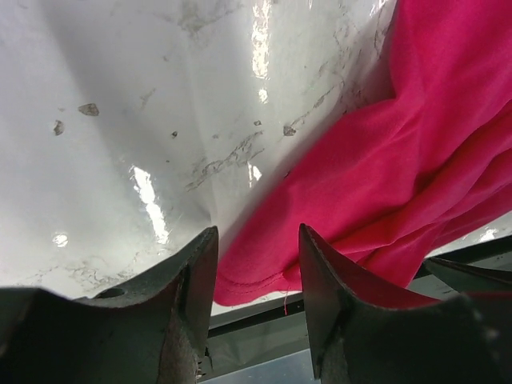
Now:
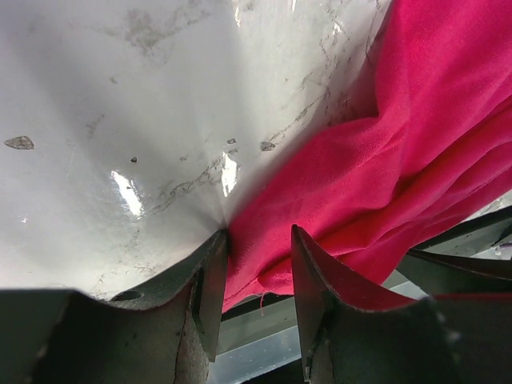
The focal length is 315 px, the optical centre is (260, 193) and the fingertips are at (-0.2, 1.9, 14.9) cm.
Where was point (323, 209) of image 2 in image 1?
[345, 199]
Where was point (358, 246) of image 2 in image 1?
[381, 243]
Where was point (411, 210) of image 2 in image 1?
[433, 205]
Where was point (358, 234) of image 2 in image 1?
[381, 230]
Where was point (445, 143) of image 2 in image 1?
[461, 136]
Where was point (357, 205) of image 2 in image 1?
[378, 198]
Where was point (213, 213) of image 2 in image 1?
[239, 195]
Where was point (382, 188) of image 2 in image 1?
[402, 179]
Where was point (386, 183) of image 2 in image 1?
[406, 174]
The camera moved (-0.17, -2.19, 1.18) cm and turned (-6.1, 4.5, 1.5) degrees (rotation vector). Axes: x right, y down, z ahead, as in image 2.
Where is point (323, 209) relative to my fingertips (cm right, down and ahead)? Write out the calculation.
In image 1: (345, 199)
Lens distortion: small
Corrected for the turn = (345, 199) rotated by (6.1, -4.5, -1.5) degrees = (319, 164)
Shift in y = 164 - 209 = -45 px
Pixels from centre = 164 - 193 = -29 px
Depth = (focal length * move down - pixels from centre * move ahead) / shift = (315 * (-2.19) - (-29) * 1.18) / (-45) = (-689.85 - (-34.22)) / (-45) = -655.63 / (-45) = 14.6 cm
Right of the camera = (x - centre x) * depth / focal length = (323 - 260) * 14.6 / 315 = 2.9 cm
Down from the camera = (y - centre y) * depth / focal length = (209 - 193) * 14.6 / 315 = 0.7 cm
Offset = (right, down, depth) - fingertips = (2.9, 0.7, 14.6) - (-0.2, 1.9, 14.9) = (3.1, -1.2, -0.3) cm
If I closed now, would that point be between the fingertips? maybe
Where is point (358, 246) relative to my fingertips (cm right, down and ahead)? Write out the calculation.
In image 1: (381, 243)
Lens distortion: small
Corrected for the turn = (381, 243) rotated by (6.1, -4.5, -1.5) degrees = (353, 205)
Shift in y = 205 - 246 = -41 px
Pixels from centre = 205 - 193 = 12 px
Depth = (focal length * move down - pixels from centre * move ahead) / shift = (315 * (-2.19) - 12 * 1.18) / (-41) = (-689.85 - 14.16) / (-41) = -704.01 / (-41) = 17.2 cm
Right of the camera = (x - centre x) * depth / focal length = (358 - 260) * 17.2 / 315 = 5.4 cm
Down from the camera = (y - centre y) * depth / focal length = (246 - 193) * 17.2 / 315 = 2.9 cm
Offset = (right, down, depth) - fingertips = (5.4, 2.9, 17.2) - (-0.2, 1.9, 14.9) = (5.6, 1.0, 2.3) cm
If I closed now, would that point be between the fingertips? no
